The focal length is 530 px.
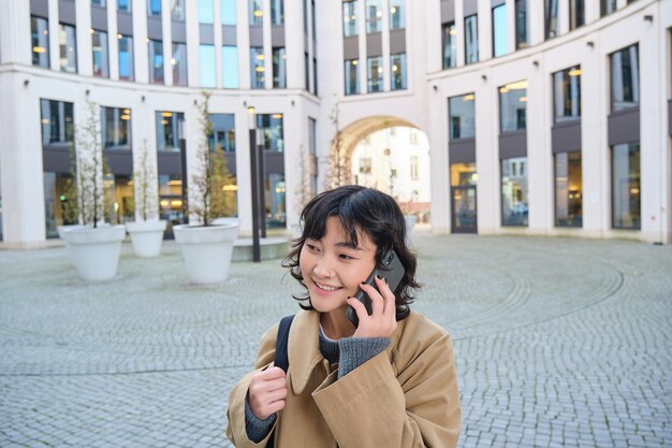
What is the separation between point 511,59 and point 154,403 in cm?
2755

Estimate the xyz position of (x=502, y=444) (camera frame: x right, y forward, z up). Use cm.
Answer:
(129, 412, -170)

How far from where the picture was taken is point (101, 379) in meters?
5.99

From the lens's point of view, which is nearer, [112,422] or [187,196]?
[112,422]

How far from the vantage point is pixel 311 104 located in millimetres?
37438

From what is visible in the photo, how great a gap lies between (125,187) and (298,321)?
3265 cm

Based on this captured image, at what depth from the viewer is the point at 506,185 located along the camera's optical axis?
2891 centimetres

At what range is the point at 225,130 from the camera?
35.4 m

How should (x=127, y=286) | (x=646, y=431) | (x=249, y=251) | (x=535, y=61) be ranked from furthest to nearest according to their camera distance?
1. (x=535, y=61)
2. (x=249, y=251)
3. (x=127, y=286)
4. (x=646, y=431)

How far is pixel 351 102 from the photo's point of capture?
121 ft

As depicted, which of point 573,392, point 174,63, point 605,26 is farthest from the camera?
point 174,63

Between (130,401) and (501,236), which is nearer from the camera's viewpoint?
(130,401)

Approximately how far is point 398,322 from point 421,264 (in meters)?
14.6

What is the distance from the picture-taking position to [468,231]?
102 ft

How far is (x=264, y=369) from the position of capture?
1.75m

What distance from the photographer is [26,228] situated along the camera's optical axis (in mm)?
26484

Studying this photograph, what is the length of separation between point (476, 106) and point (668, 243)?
43.8 ft

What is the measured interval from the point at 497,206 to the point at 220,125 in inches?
728

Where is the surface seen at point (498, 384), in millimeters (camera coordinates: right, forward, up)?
(1668, 5461, -1640)

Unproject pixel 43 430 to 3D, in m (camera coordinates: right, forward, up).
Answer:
(-2.53, 4.61, -1.79)

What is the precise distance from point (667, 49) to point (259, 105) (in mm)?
23556

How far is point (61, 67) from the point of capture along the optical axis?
93.5 feet

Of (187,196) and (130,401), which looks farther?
(187,196)
